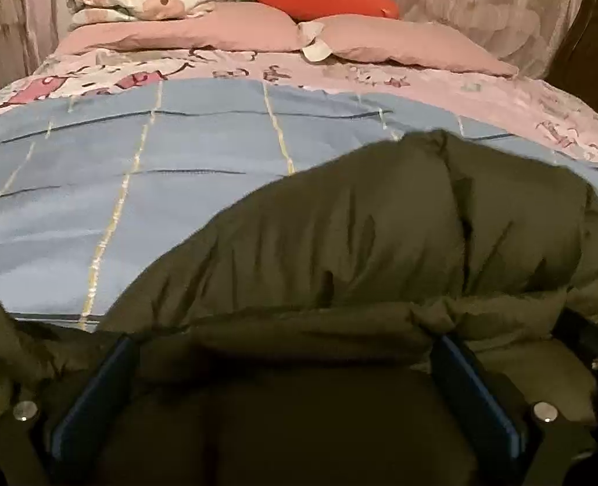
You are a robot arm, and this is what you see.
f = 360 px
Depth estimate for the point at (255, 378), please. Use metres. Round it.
Roughly 0.11 m.
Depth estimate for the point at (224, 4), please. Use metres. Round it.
Roughly 0.85 m.
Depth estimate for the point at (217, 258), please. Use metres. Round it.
Roughly 0.12 m.
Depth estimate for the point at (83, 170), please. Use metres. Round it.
Roughly 0.31 m.
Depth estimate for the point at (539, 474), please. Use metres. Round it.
Roughly 0.05 m.
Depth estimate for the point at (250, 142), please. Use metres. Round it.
Roughly 0.38 m.
